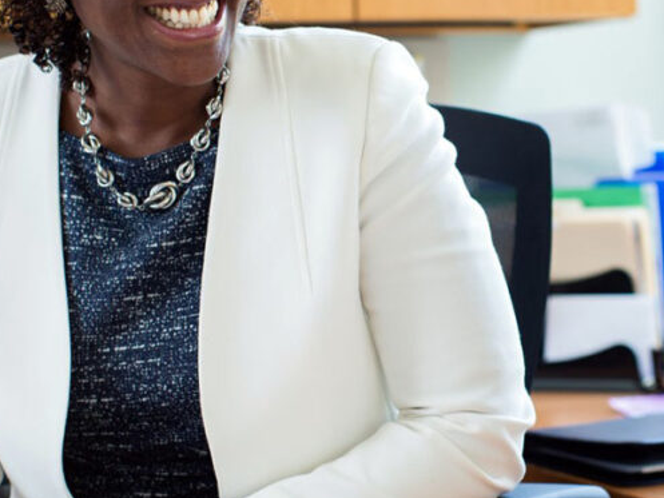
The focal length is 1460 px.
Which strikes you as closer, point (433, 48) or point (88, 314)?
point (88, 314)

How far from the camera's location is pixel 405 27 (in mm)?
2694

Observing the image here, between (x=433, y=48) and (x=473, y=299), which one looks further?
(x=433, y=48)

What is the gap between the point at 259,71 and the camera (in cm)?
152

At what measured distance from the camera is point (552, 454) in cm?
176

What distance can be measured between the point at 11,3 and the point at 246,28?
26 cm

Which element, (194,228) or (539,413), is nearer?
(194,228)

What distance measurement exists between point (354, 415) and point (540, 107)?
1571 millimetres

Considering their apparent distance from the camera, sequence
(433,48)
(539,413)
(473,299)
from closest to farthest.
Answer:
(473,299)
(539,413)
(433,48)

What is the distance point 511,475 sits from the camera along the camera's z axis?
1376 millimetres

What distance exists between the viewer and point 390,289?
1402 mm

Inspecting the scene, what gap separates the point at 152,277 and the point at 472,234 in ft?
1.07

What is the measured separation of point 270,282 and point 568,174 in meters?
1.31

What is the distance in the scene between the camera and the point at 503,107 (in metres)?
2.86

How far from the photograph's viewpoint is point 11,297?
1.47 metres

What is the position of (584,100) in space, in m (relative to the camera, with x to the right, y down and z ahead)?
(0.51, -0.30, 2.90)

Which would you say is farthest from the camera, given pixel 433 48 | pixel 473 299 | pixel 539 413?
pixel 433 48

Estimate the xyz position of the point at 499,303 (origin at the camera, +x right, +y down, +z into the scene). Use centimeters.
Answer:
(16, 5, 139)

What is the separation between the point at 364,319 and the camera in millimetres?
1437

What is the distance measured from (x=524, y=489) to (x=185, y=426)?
34 cm

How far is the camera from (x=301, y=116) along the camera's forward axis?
146cm

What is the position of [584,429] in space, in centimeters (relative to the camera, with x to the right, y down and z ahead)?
(30, 22, 175)

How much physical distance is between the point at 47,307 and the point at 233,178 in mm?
226
